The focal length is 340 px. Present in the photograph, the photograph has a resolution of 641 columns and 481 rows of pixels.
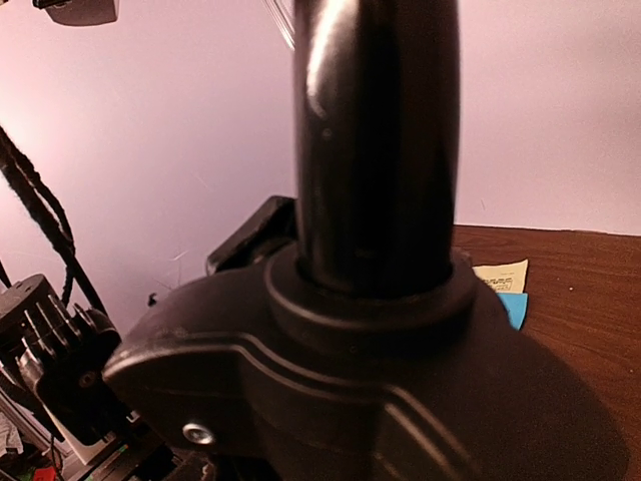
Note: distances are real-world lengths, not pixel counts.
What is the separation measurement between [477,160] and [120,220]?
0.682m

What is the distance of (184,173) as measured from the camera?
2.101 feet

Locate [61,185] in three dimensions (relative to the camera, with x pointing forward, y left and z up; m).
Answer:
(0.515, 0.509, 0.101)

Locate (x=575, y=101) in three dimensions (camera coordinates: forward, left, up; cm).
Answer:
(35.6, -34.7, 18.9)

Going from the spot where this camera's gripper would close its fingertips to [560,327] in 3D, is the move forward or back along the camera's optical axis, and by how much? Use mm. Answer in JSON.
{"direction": "forward", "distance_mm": 235}

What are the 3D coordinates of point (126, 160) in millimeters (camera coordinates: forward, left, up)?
(578, 389, 151)

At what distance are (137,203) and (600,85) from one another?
31.31 inches

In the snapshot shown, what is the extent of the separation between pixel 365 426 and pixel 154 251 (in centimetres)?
67.4

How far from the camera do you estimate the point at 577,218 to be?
17.37 inches

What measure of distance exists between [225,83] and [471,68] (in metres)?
0.496

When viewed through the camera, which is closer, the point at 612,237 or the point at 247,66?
the point at 612,237

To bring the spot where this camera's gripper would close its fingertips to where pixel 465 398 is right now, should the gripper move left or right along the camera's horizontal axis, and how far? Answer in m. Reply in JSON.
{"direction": "right", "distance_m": 0.018}

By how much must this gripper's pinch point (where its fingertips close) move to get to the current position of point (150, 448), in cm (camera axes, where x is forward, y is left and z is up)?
(2.2, 7.7, -3.6)

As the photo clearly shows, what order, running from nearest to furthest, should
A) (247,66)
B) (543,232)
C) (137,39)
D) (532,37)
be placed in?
(532,37) → (543,232) → (137,39) → (247,66)

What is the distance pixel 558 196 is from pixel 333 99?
55.7cm

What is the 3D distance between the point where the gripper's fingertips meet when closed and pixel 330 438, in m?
0.051

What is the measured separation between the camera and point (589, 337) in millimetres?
290

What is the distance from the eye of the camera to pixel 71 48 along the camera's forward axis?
1.591 feet

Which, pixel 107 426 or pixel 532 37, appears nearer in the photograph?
pixel 107 426

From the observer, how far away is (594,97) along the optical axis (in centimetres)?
32.9

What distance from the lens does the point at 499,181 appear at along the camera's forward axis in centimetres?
54.4

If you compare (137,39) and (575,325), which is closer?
(575,325)

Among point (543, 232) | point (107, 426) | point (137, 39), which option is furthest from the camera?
point (137, 39)

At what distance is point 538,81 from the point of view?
386 mm

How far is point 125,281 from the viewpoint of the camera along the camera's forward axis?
1.954ft

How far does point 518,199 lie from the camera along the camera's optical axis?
20.79 inches

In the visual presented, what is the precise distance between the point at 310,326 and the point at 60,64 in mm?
775
